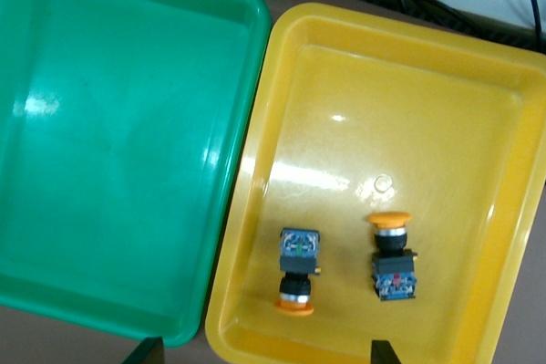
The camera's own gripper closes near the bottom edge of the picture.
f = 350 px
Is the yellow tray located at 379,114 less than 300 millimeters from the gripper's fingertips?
Yes.
